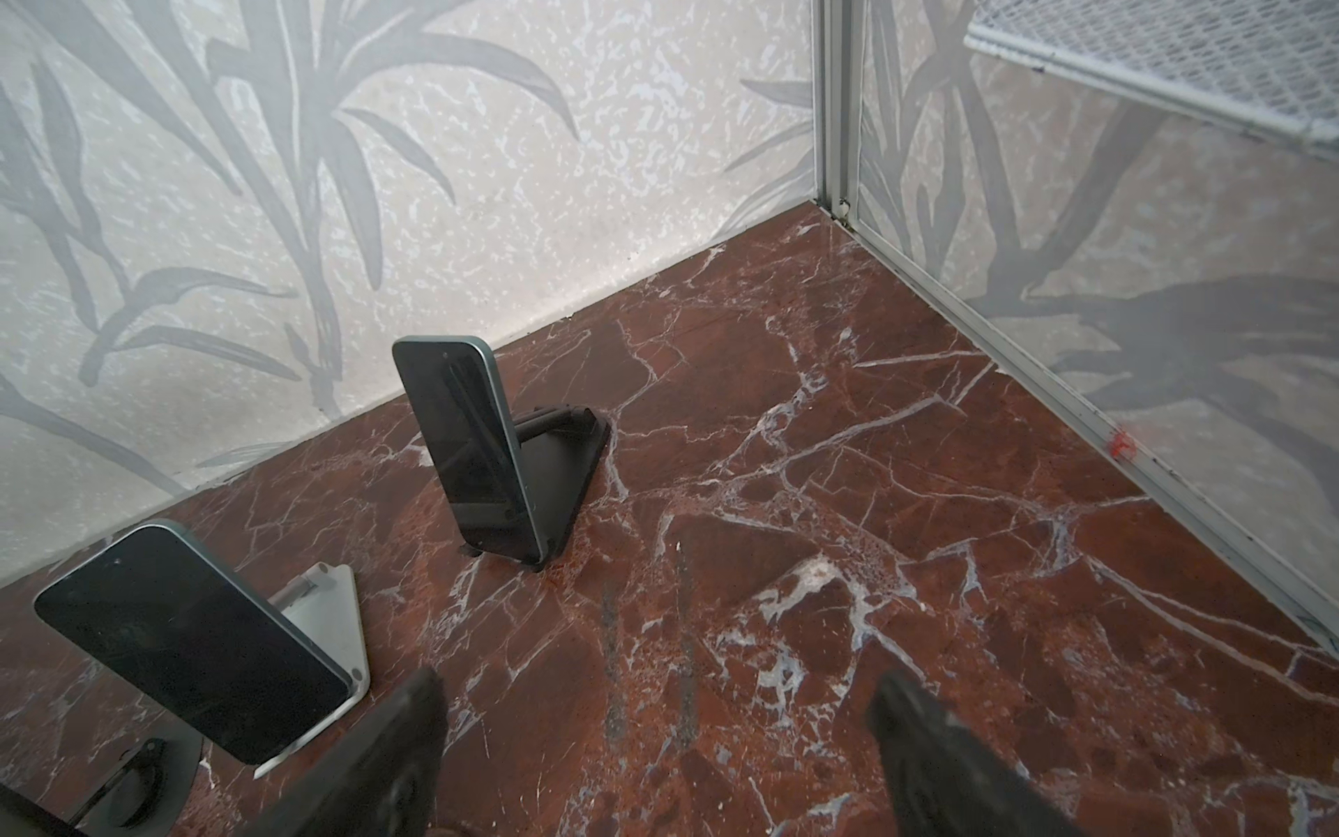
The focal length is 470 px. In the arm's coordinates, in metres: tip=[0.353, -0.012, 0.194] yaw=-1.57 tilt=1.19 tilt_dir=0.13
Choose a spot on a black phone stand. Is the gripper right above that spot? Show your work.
Black phone stand: at (560, 434)
Where the gripper would land: (765, 782)
Gap right in the image ≈ -0.130 m
Gap up in the image ≈ 0.225 m
Image right, in the arm's axes = (cos(yaw), sin(yaw)) = (cos(-1.57), sin(-1.57)) = (0.001, -1.000)
Image up, in the arm's axes = (-sin(yaw), cos(yaw)) = (1.000, 0.001)
Move = gap right * image right + gap up * image up = -0.130 * (0.001, -1.000) + 0.225 * (1.000, 0.001) = (0.225, 0.130) m
Target = tip + move = (0.353, -0.012) + (0.225, 0.130) = (0.578, 0.118) m
Distance to move = sqrt(0.225^2 + 0.130^2) = 0.260 m
Lined up (within 0.02 m)? 0.260 >= 0.02, so no
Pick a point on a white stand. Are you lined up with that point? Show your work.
White stand: at (318, 600)
Where the gripper would land: (765, 782)
Gap right in the image ≈ -0.321 m
Gap up in the image ≈ 0.118 m
Image right, in the arm's axes = (cos(yaw), sin(yaw)) = (cos(-1.57), sin(-1.57)) = (0.001, -1.000)
Image up, in the arm's axes = (-sin(yaw), cos(yaw)) = (1.000, 0.001)
Move = gap right * image right + gap up * image up = -0.321 * (0.001, -1.000) + 0.118 * (1.000, 0.001) = (0.118, 0.321) m
Target = tip + move = (0.353, -0.012) + (0.118, 0.321) = (0.471, 0.309) m
Distance to move = sqrt(0.118^2 + 0.321^2) = 0.342 m
Lined up (within 0.02 m)? 0.342 >= 0.02, so no
